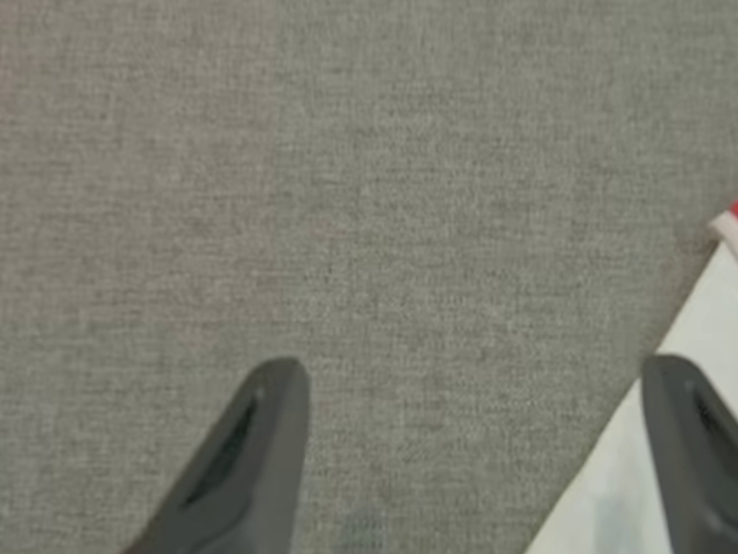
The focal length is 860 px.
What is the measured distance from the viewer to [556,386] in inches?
6.51

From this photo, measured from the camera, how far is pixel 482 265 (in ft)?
0.581

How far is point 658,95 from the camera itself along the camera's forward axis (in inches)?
7.42

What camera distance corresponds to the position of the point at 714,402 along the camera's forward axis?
0.087 meters

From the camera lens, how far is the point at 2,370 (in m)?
0.181

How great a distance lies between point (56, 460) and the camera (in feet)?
0.566

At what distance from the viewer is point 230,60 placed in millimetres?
205

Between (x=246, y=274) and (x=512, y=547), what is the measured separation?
7.6cm

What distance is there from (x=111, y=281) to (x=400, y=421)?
0.218 feet

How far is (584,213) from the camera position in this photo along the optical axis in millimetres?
179

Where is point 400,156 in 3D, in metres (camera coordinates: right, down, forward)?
(0.008, -0.026, 0.189)

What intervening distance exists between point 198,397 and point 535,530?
0.070 m

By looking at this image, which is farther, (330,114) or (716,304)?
(330,114)

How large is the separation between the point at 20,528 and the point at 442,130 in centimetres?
11.5

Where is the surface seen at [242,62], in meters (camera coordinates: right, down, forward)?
(-0.027, -0.048, 0.204)

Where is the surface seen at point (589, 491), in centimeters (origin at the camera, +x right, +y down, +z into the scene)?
(4.1, 4.0, 15.5)

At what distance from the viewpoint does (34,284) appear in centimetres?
18.7
